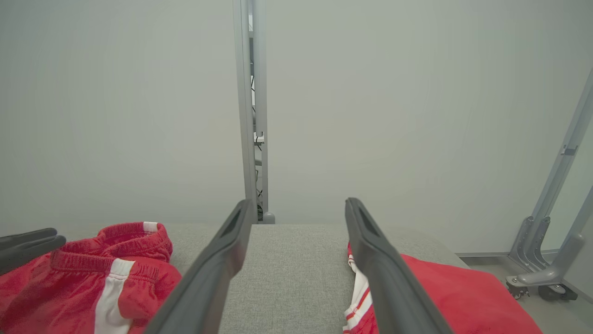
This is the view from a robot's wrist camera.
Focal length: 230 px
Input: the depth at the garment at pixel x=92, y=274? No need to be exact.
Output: 20 centimeters
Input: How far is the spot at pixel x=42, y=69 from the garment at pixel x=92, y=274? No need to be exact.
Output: 68 centimeters
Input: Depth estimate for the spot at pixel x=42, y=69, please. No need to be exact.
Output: 55 centimeters
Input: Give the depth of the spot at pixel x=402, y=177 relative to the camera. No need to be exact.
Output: 71 centimeters
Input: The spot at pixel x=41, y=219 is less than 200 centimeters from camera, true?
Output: Yes
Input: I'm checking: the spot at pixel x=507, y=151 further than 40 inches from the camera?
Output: No
